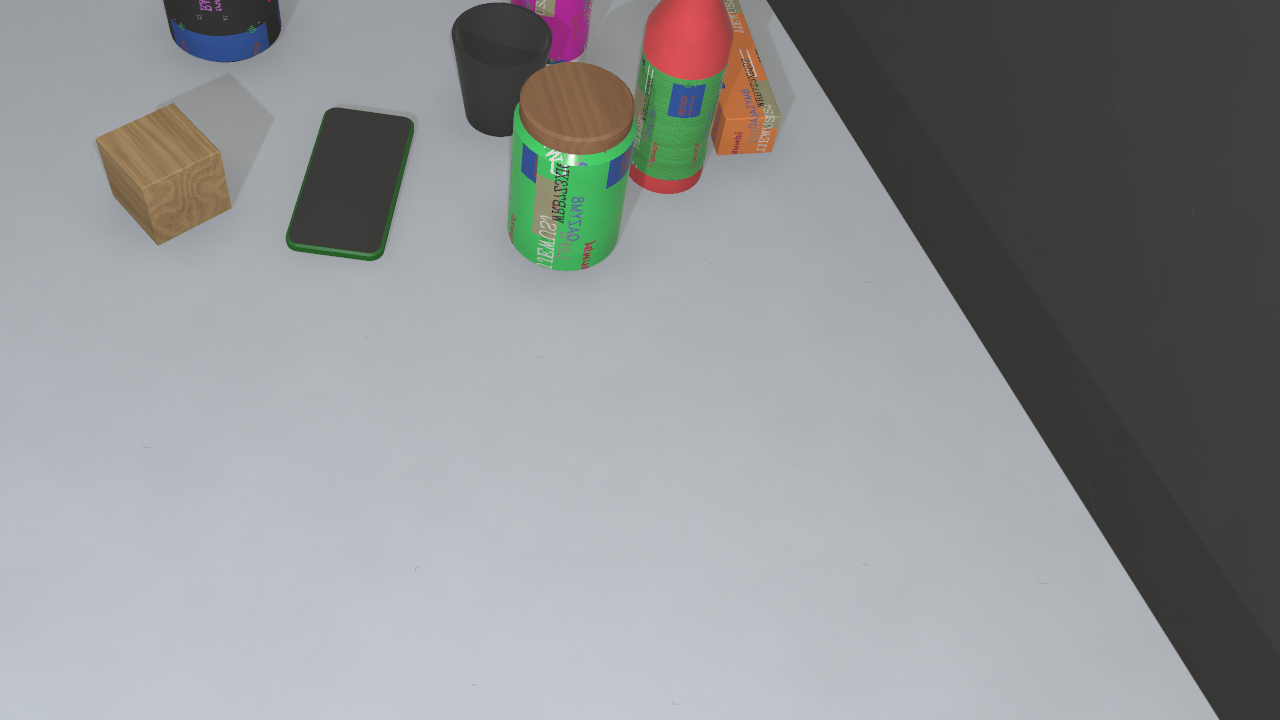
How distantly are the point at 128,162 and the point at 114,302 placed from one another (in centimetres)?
9.3

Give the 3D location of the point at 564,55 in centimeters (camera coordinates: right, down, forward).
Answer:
(-6.0, -24.2, 99.8)

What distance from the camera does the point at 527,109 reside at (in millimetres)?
802

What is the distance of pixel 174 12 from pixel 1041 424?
840mm

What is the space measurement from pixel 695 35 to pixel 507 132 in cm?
19.2

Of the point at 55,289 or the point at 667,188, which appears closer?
the point at 55,289

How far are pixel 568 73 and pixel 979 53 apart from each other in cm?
49.9

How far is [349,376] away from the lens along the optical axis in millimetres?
825

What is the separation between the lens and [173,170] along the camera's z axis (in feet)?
2.730

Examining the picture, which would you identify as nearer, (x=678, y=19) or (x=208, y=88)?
(x=678, y=19)

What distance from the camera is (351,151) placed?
93.0cm

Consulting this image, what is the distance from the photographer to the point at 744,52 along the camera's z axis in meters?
1.003

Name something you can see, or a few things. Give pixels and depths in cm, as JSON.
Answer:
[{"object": "phone", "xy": [351, 185], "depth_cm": 91.0}, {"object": "cup", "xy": [501, 47], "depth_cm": 96.6}]

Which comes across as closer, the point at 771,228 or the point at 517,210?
the point at 517,210

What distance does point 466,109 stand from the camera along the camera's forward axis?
3.155 feet

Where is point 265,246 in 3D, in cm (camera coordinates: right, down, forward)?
(-26.2, -7.9, 87.8)

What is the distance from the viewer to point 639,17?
1.072 m

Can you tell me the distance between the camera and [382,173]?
921mm
